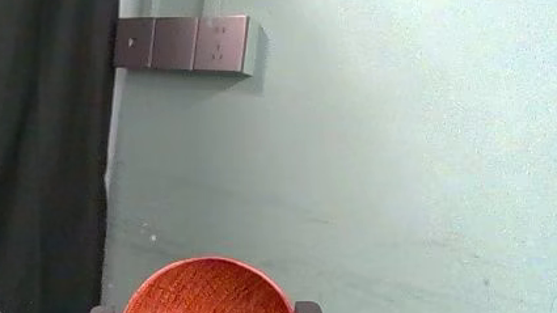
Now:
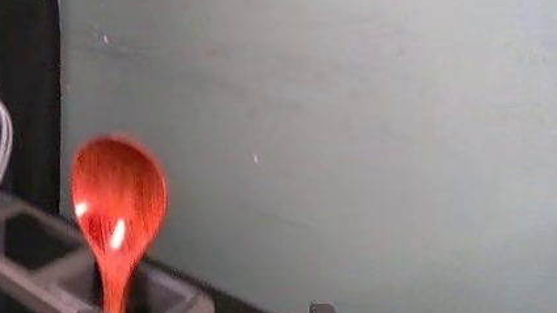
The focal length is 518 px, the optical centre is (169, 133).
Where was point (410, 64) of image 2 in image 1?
[495, 298]
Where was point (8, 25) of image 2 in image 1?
[55, 219]
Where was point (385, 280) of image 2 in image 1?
out of view
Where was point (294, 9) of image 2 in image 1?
[356, 227]
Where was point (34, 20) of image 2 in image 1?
[82, 214]
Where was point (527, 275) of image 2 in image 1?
out of view
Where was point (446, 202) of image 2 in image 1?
out of view
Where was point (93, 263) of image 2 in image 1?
out of view
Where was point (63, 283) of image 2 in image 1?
out of view
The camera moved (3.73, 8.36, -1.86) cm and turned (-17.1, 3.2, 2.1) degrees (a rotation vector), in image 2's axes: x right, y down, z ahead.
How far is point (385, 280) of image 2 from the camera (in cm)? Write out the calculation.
In image 1: out of view, so can't triangulate
Estimated depth ~ 76.7 cm
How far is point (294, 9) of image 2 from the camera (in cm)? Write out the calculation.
In image 1: (356, 227)
Lens distortion: small
Corrected for the turn = (356, 227) rotated by (17.1, -3.2, -2.1) degrees = (323, 65)
Disparity in y = 65 - 9 = 56 px
Pixels from centre = 65 - 133 = -68 px
Depth = (focal length * move down - pixels from centre * move ahead) / disparity = (518 * 8.36 - (-68) * (-1.86)) / 56 = (4330.48 - 126.48) / 56 = 4204 / 56 = 75.1 cm
